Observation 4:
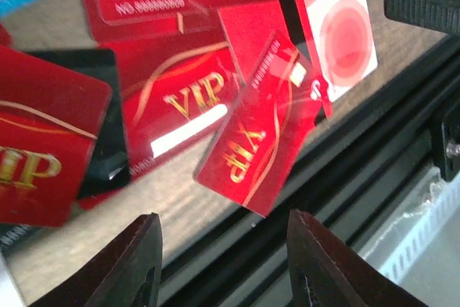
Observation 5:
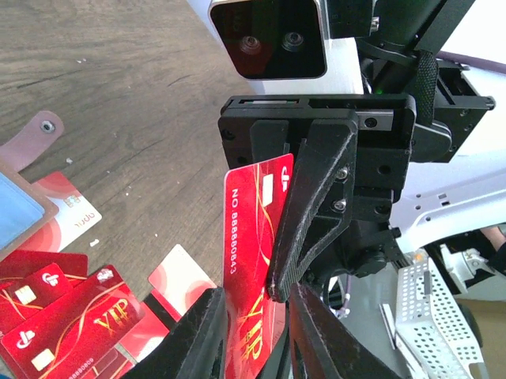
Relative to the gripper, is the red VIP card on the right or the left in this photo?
left
